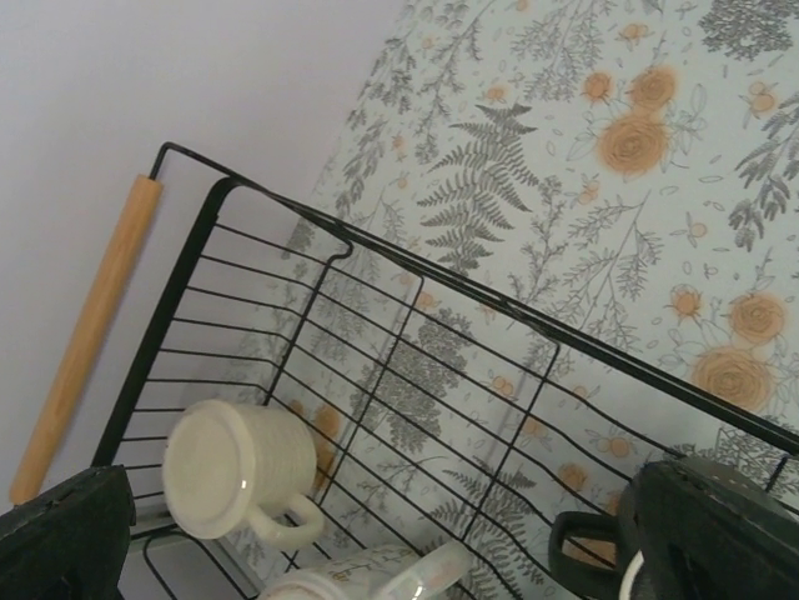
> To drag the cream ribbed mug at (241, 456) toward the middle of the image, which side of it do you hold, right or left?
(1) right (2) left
(1) right
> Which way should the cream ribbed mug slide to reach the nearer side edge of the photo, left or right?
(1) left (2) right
(1) left
